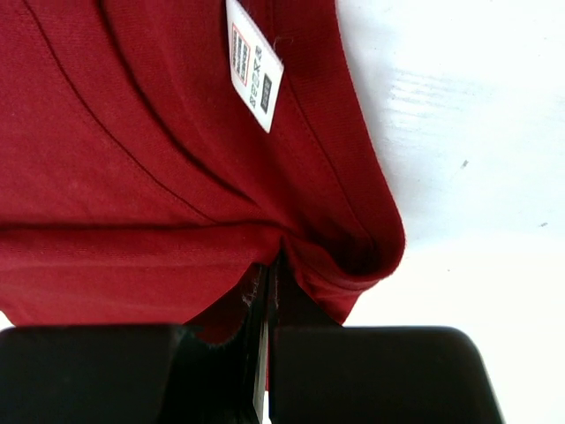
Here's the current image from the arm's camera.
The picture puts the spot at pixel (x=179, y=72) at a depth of 10.1 cm.
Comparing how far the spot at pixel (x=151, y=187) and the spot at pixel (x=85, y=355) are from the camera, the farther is the spot at pixel (x=151, y=187).
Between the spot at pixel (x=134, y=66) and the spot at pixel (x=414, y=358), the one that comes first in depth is the spot at pixel (x=414, y=358).
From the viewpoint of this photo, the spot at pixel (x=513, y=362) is 20.6 cm away.
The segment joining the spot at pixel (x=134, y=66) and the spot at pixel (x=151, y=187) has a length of 4.6 cm.
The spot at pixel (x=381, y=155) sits 11.6 cm from the camera.
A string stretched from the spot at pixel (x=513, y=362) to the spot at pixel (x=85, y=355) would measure 24.5 cm.
